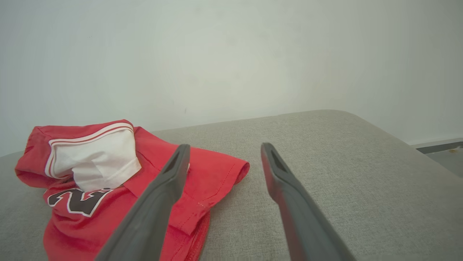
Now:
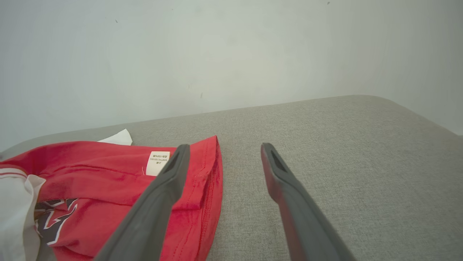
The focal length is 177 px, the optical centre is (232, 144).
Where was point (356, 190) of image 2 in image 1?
[312, 194]
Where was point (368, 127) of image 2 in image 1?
[329, 139]
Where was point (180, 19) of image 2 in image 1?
[164, 40]
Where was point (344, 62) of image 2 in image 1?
[313, 80]
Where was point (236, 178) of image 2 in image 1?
hidden
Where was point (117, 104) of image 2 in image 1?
[101, 118]
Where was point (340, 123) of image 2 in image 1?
[305, 135]
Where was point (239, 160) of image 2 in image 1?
hidden
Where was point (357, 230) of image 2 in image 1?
hidden
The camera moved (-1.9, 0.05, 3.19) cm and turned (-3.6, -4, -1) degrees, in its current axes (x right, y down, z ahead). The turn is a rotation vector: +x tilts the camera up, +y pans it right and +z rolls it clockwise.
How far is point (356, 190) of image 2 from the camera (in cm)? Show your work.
Same point in image 1: (312, 194)
Lens distortion: small
With the camera's turn undone = (312, 194) rotated by (3.6, 4, 1) degrees = (325, 185)
Shift in x = 325 - 356 = -31 px
Pixels from centre = 325 - 232 = 93 px
Depth = (focal length · move right - pixels from centre · move ahead) / shift = (177 · (-1.9) - 93 · 3.19) / (-31) = (-336.3 - 296.67) / (-31) = -632.97 / (-31) = 20.4 cm
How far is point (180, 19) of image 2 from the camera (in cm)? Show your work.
Same point in image 1: (164, 40)
Lens distortion: small
With the camera's turn undone = (164, 40) rotated by (3.6, 4, 1) degrees = (177, 26)
Shift in y = 26 - 19 = 7 px, too small to triangulate
Depth ≈ 48.5 cm
